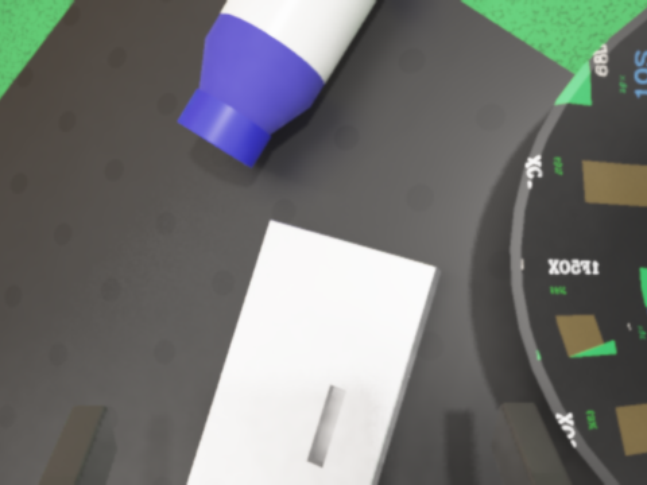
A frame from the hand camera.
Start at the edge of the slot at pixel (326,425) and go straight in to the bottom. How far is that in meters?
0.006

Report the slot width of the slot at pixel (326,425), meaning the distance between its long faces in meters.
0.006

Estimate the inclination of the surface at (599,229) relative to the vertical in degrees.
44

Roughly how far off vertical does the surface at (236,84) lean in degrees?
60

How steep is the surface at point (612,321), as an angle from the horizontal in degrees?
46

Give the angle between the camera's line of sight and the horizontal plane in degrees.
71

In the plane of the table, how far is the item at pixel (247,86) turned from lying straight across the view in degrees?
56

